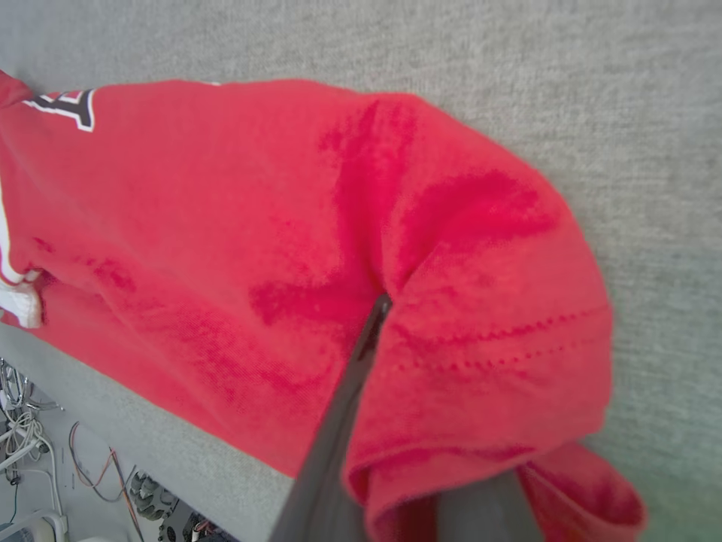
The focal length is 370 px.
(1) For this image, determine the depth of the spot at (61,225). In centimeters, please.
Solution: 17.8 cm.
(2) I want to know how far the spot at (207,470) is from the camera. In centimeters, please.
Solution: 16.2 cm.
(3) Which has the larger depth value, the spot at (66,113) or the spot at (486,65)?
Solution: The spot at (66,113).
